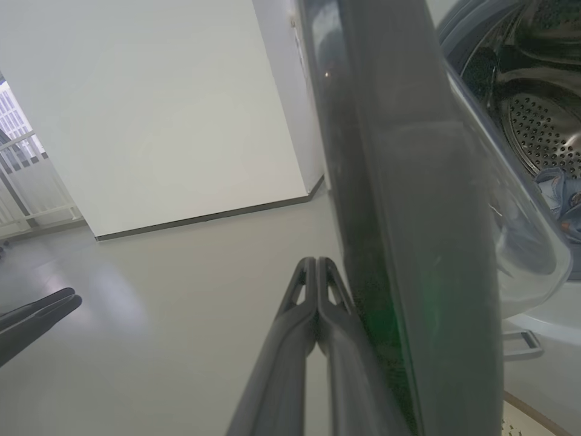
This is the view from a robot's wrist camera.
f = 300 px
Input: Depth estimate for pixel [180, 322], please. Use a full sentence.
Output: Pixel [180, 322] has a depth from the camera of 1080 mm.
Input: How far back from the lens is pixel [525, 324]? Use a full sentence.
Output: From the viewpoint of this photo, pixel [525, 324] is 372 mm away.
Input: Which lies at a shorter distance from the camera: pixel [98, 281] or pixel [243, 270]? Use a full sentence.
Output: Out of pixel [98, 281] and pixel [243, 270], closest to the camera is pixel [243, 270].
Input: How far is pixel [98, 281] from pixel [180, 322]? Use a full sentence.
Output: The distance of pixel [98, 281] from pixel [180, 322] is about 908 mm.
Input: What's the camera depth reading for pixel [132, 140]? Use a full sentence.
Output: In this image, the depth of pixel [132, 140] is roughly 2025 mm.
